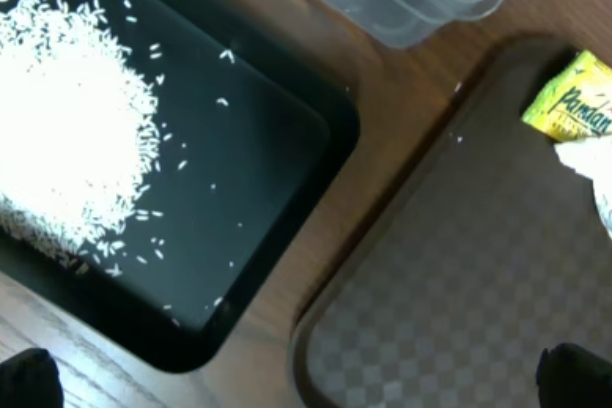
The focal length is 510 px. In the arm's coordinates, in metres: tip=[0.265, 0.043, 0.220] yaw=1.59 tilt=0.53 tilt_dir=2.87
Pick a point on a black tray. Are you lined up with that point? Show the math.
Black tray: at (263, 147)
Where the gripper would land: (233, 263)
Gap right in the image: about 0.017 m
Gap up in the image: about 0.073 m
Image right, in the arm's axes = (cos(yaw), sin(yaw)) = (cos(1.59), sin(1.59)) = (-0.019, 1.000)
Image up, in the arm's axes = (-sin(yaw), cos(yaw)) = (-1.000, -0.019)
Move = gap right * image right + gap up * image up = 0.017 * (-0.019, 1.000) + 0.073 * (-1.000, -0.019) = (-0.073, 0.016) m
Goal = tip + move = (0.265, 0.043) + (-0.073, 0.016) = (0.192, 0.059) m
Distance to move = sqrt((-0.073)^2 + 0.016^2) = 0.075 m
Lined up (within 0.02 m)? 0.075 >= 0.02, so no
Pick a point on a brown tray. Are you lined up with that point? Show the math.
Brown tray: at (486, 276)
Where the gripper would land: (233, 263)
Gap right in the image: about 0.167 m
Gap up in the image: about -0.009 m
Image right, in the arm's axes = (cos(yaw), sin(yaw)) = (cos(1.59), sin(1.59)) = (-0.019, 1.000)
Image up, in the arm's axes = (-sin(yaw), cos(yaw)) = (-1.000, -0.019)
Move = gap right * image right + gap up * image up = 0.167 * (-0.019, 1.000) + (-0.009) * (-1.000, -0.019) = (0.006, 0.167) m
Goal = tip + move = (0.265, 0.043) + (0.006, 0.167) = (0.271, 0.210) m
Distance to move = sqrt(0.006^2 + 0.167^2) = 0.167 m
Lined up (within 0.02 m)? 0.167 >= 0.02, so no
